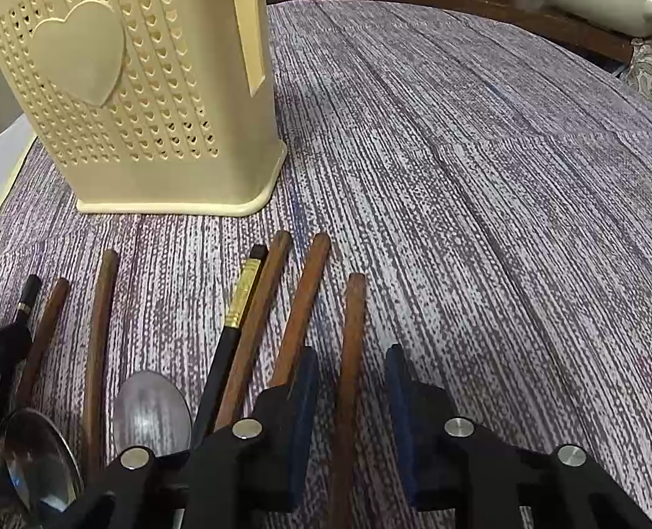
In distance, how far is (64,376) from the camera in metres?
0.132

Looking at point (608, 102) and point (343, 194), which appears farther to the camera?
point (608, 102)

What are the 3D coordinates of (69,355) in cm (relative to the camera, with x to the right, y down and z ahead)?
(-11.8, 4.1, 13.9)

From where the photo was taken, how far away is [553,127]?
0.214 metres

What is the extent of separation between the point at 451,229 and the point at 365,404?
0.089m

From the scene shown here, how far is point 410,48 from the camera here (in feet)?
1.004

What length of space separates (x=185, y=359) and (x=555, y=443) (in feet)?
0.459

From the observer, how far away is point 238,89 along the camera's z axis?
13.6 cm

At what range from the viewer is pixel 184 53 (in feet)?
0.374

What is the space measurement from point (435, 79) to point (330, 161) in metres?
0.136

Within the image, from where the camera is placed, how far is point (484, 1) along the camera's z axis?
468 millimetres

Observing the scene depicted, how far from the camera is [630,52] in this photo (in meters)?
0.396

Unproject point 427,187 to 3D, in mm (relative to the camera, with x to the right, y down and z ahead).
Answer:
(51, -39, 182)

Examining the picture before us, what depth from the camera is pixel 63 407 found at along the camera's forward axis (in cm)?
12.3

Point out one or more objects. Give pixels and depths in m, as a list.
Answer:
- outermost brown chopstick (349, 374): 0.125 m
- tablecloth (532, 172): 0.186 m

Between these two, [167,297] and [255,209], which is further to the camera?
[255,209]

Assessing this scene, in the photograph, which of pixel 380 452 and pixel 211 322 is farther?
pixel 211 322

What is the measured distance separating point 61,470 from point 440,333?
5.95 inches
